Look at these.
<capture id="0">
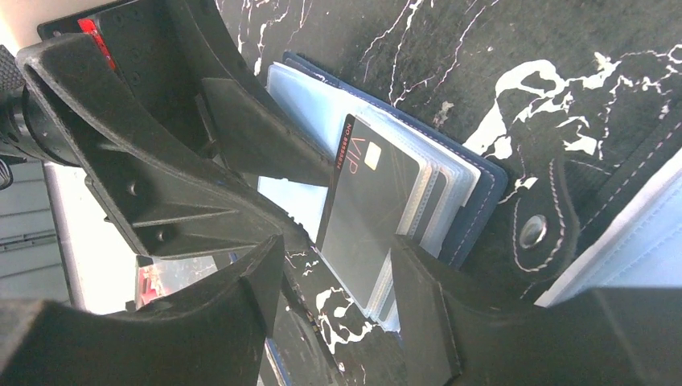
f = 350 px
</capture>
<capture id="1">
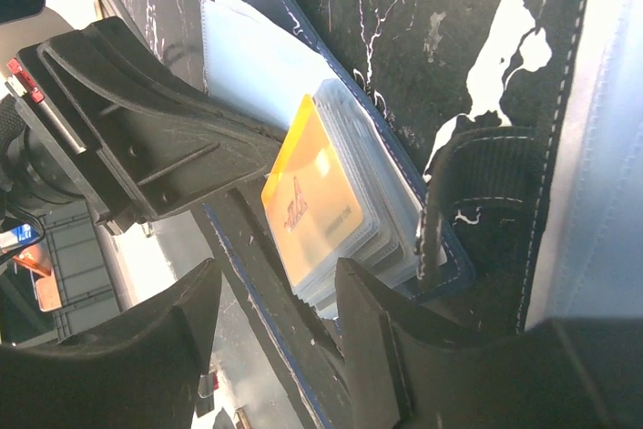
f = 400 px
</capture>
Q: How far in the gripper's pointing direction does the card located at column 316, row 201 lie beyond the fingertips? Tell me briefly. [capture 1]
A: Close to 2.3 centimeters.
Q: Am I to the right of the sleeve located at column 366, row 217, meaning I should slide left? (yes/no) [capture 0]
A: No
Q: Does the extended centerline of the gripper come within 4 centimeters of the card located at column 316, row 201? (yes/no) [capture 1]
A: Yes
